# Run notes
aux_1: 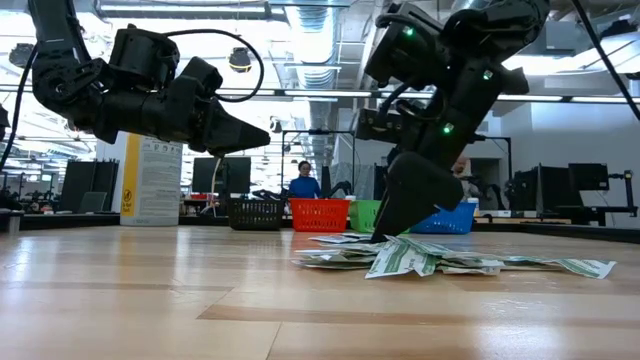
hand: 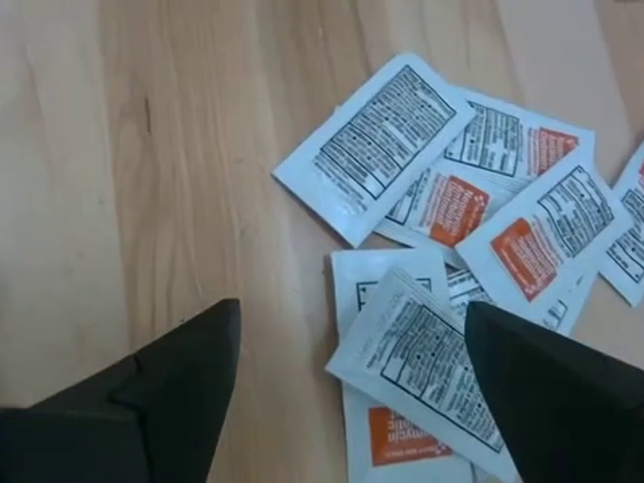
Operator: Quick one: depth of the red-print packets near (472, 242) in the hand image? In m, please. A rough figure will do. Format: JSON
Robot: {"result_m": 0.13}
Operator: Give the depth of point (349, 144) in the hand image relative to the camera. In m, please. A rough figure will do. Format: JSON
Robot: {"result_m": 0.13}
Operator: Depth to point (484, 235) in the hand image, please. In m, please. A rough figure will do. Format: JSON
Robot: {"result_m": 0.13}
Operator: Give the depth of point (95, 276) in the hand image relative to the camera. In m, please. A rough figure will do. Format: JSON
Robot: {"result_m": 0.11}
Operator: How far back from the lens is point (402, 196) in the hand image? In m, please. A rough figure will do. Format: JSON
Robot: {"result_m": 0.13}
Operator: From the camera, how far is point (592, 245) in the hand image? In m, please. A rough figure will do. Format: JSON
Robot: {"result_m": 0.15}
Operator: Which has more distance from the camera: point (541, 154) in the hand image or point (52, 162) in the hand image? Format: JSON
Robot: {"result": "point (541, 154) in the hand image"}
